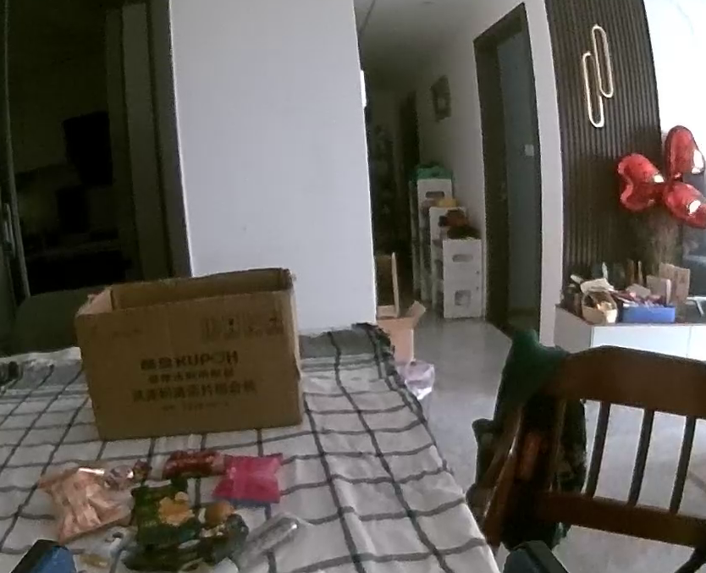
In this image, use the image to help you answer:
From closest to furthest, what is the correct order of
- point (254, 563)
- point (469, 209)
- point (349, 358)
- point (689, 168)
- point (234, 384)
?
point (254, 563), point (234, 384), point (349, 358), point (689, 168), point (469, 209)

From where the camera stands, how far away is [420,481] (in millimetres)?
426

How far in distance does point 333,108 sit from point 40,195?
44.11 inches

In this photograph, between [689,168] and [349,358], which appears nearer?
[349,358]

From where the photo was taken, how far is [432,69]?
4415mm

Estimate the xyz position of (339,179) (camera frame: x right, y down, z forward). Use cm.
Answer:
(-3.7, -34.8, 167.8)

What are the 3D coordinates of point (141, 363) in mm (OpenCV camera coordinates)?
(-219, 76, 508)

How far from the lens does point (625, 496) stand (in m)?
1.524

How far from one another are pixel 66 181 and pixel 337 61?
106.8 cm

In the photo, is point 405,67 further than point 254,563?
Yes

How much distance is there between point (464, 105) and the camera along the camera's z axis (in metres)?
3.936

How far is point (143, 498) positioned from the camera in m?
0.388

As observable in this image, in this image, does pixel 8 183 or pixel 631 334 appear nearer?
pixel 8 183

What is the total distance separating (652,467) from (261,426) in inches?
70.82

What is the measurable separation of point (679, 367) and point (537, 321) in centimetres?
267.1

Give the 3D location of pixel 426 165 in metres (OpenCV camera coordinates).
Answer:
(0.668, -1.104, 4.623)

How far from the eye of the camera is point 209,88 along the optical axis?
5.168 feet

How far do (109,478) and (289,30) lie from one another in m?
1.546

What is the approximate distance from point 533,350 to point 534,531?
0.741 feet

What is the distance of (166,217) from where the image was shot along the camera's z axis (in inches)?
67.56

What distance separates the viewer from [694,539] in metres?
0.476

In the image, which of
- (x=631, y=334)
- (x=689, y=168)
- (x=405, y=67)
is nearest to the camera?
(x=631, y=334)

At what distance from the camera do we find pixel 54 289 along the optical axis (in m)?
1.779
